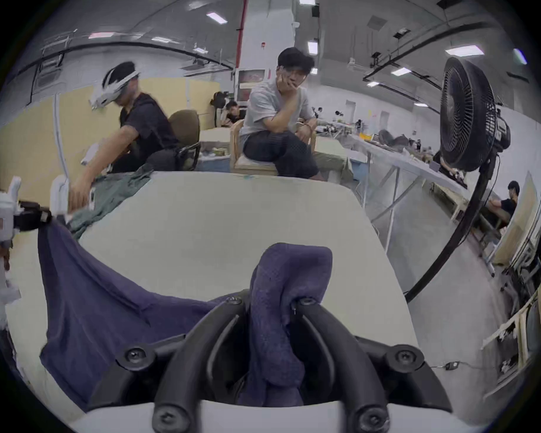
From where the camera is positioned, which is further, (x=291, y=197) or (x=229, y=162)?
(x=229, y=162)

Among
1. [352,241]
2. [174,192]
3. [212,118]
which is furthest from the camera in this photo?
[212,118]

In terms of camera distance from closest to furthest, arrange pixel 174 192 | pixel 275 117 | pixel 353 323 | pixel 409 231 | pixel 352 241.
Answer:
pixel 353 323 < pixel 352 241 < pixel 174 192 < pixel 275 117 < pixel 409 231

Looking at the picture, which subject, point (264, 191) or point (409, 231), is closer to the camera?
point (264, 191)

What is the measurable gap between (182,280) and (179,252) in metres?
0.084

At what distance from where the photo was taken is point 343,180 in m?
1.450

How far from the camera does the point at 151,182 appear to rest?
661 millimetres

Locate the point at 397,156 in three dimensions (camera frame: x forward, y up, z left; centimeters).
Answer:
(45.6, 21.5, -44.8)

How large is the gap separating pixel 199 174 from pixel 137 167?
1.710 ft

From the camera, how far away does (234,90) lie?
2.812m

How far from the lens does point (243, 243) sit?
396mm

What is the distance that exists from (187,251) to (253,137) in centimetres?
84.8

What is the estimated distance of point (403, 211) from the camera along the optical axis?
6.089 feet

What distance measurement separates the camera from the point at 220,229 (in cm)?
43.2

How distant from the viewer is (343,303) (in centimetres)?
27.6

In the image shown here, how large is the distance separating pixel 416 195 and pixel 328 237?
326.7cm

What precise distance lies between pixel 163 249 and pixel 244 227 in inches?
8.65

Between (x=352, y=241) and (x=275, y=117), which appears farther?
(x=275, y=117)

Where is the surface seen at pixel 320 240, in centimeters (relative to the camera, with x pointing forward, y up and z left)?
(41.7, -6.2, -12.8)

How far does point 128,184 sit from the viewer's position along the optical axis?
592 mm

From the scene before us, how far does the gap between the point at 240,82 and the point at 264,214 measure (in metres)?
3.550

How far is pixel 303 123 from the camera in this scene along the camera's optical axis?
95.1cm

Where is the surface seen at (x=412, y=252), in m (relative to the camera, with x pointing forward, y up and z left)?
(1.247, -0.345, -1.407)
